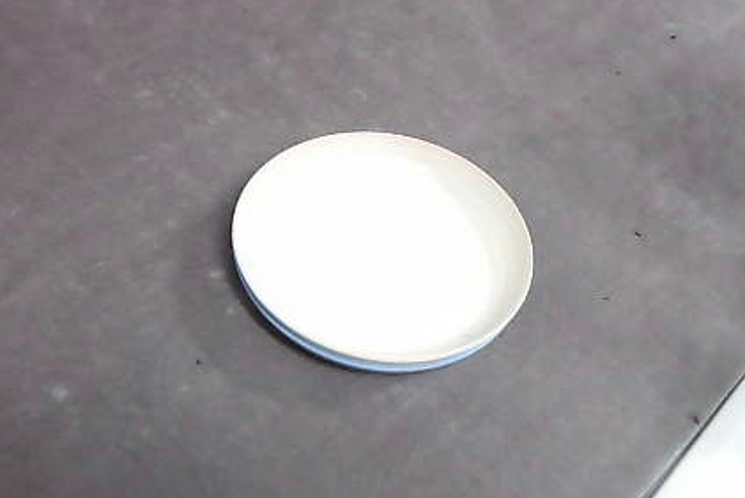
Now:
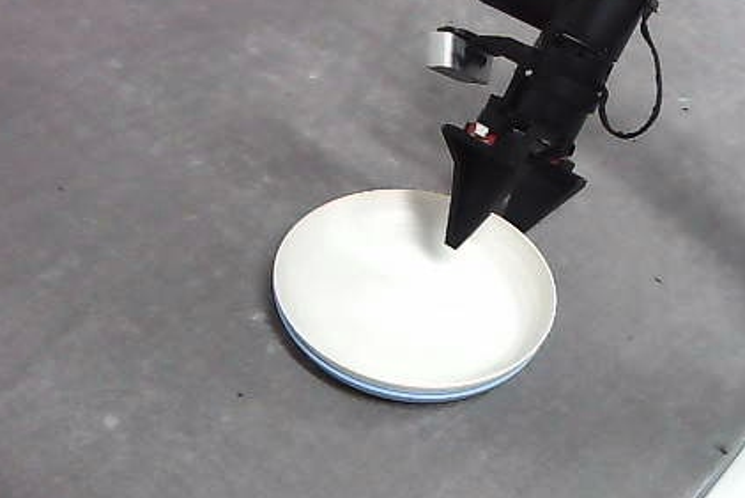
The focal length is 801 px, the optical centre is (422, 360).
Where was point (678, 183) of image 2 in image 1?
[662, 123]
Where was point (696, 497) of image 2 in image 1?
[666, 468]
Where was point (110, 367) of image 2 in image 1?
[57, 332]
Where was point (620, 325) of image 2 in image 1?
[596, 283]
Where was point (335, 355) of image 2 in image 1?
[297, 321]
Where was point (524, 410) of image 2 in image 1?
[496, 377]
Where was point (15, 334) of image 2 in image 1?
out of view
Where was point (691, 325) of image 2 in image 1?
[668, 283]
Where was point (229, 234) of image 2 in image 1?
[183, 178]
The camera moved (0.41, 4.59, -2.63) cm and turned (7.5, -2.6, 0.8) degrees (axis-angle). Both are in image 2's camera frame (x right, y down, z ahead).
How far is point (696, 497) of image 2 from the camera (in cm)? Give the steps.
Same point in image 1: (666, 468)
Lens distortion: small
Without the rotation = (666, 468) rotated by (-7.5, 2.6, -0.8) degrees = (716, 576)
Shift in y = 576 - 497 = 79 px
Pixels from centre = 576 - 360 = 216 px
Depth = (focal length * move down - pixels from centre * move ahead) / shift = (801 * 4.59 - 216 * (-2.63)) / 79 = (3676.59 - (-568.08)) / 79 = 4244.67 / 79 = 53.7 cm
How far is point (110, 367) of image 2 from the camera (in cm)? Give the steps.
Same point in image 1: (57, 332)
Lens distortion: small
Without the rotation = (57, 332) rotated by (-7.5, 2.6, -0.8) degrees = (99, 441)
Shift in y = 441 - 367 = 74 px
Pixels from centre = 441 - 360 = 81 px
Depth = (focal length * move down - pixels from centre * move ahead) / shift = (801 * 4.59 - 81 * (-2.63)) / 74 = (3676.59 - (-213.03)) / 74 = 3889.62 / 74 = 52.6 cm
